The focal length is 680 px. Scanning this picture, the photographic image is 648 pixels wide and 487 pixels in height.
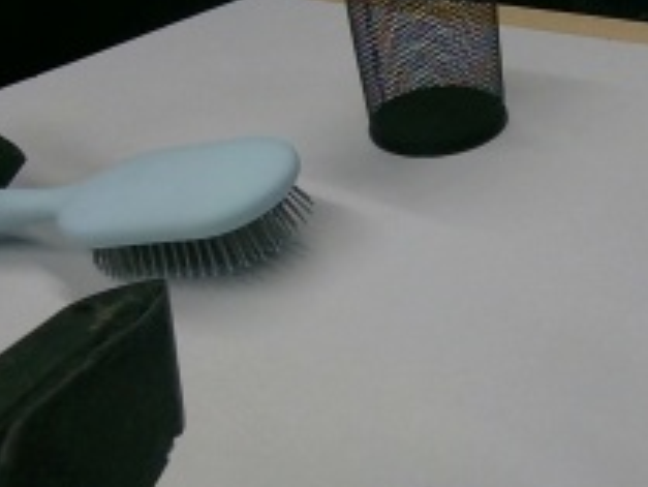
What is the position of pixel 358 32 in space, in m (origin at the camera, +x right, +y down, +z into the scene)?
(0.019, -0.110, 0.356)

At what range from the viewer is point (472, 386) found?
232 mm

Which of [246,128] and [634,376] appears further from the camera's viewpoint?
[246,128]

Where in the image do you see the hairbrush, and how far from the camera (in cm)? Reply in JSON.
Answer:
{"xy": [122, 206], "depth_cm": 31.1}

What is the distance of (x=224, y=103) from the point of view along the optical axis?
1.609ft

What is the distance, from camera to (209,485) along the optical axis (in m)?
0.226

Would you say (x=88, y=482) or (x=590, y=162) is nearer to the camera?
(x=88, y=482)

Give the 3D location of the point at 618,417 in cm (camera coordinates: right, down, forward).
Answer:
(9.5, 5.6, 20.5)

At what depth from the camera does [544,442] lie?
20.5 cm

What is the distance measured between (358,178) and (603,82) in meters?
0.173

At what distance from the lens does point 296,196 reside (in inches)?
13.78

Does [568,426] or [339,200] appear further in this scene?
[339,200]

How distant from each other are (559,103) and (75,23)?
3.720 ft

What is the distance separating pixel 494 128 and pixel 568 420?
204 mm

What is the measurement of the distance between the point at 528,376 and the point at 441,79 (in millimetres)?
176

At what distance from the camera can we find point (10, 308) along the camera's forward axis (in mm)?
336

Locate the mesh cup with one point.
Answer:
(426, 38)

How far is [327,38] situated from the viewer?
1.861 feet

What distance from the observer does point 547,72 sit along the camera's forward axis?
0.429 m
